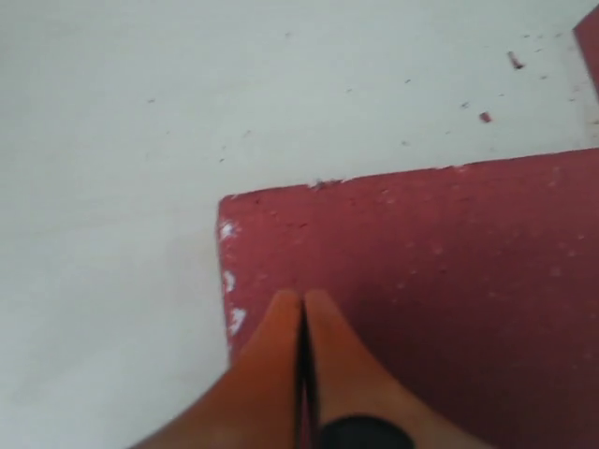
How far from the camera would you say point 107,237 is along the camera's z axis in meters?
0.212

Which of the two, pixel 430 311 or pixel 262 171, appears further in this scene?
pixel 262 171

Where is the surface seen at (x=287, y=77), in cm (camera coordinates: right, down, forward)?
(-0.5, -7.1, 25.7)

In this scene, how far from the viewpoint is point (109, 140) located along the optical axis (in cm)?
22.7

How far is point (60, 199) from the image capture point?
214 mm

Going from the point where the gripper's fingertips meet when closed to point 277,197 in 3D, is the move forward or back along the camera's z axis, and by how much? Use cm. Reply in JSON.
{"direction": "forward", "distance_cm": 5.4}

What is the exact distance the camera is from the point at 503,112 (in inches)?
10.87

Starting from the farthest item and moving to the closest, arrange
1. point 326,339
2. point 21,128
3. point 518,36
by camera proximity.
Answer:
point 518,36, point 21,128, point 326,339

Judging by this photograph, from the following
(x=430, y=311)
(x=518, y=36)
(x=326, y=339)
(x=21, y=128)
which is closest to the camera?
(x=326, y=339)

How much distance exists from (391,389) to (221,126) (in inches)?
7.46

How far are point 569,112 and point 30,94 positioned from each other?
303 millimetres

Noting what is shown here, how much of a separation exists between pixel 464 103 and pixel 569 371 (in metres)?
0.158

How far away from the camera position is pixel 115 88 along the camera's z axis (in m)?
0.237

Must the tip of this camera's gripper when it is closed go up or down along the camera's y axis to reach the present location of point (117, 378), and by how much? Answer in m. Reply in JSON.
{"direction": "down", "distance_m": 0.041}

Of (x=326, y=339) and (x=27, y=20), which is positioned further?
(x=27, y=20)

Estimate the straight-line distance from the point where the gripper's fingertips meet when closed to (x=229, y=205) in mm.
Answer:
65

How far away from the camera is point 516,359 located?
0.559 ft

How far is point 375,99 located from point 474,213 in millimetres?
103

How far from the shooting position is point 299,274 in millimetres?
166

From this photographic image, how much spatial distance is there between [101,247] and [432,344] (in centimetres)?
14.7

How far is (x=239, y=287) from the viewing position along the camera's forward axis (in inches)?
6.34

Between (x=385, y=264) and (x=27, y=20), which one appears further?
(x=27, y=20)

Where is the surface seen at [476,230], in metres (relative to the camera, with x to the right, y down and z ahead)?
(0.071, 0.011, 0.184)

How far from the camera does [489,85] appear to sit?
0.923ft

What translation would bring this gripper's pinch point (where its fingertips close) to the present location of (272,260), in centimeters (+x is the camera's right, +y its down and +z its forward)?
(-1.1, -1.1, 4.6)

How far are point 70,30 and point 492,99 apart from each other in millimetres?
240

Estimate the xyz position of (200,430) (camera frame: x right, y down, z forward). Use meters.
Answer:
(-0.013, 0.030, 0.062)
